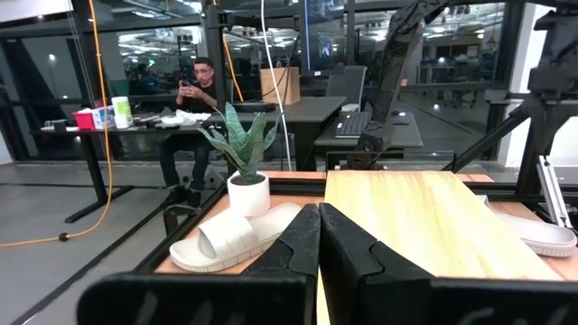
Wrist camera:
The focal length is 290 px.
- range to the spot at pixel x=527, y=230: 21.0 inches
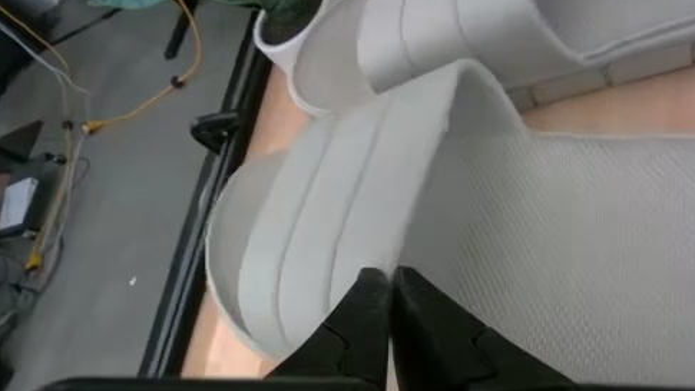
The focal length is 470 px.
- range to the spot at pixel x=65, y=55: 158.4 inches
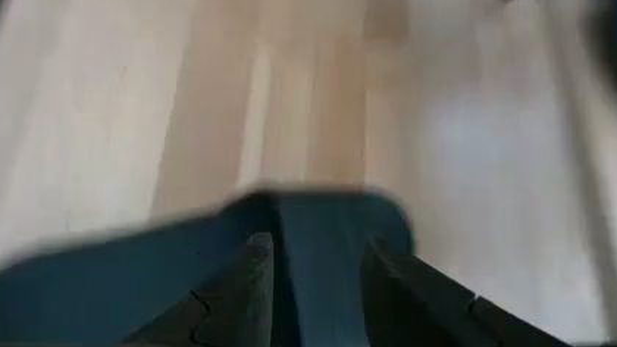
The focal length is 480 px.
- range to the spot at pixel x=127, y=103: 10.5 inches
